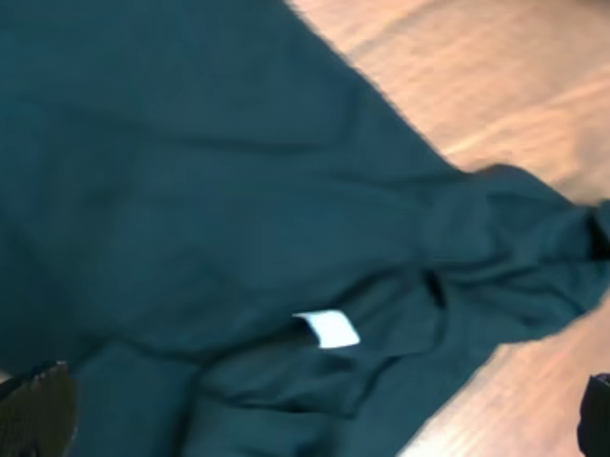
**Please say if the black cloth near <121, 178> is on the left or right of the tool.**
Left for the black cloth near <121, 178>.

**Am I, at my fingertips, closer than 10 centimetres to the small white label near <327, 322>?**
no

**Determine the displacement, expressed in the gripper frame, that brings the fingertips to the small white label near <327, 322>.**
Shift 0.3 centimetres left, 15.3 centimetres down and 21.0 centimetres forward.

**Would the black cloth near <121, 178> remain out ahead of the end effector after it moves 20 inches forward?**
no

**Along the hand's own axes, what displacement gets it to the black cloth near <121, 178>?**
The fingertips will meet the black cloth near <121, 178> after a gripper-frame move of 13.4 centimetres left, 6.2 centimetres down and 23.9 centimetres forward.

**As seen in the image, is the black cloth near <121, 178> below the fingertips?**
No.

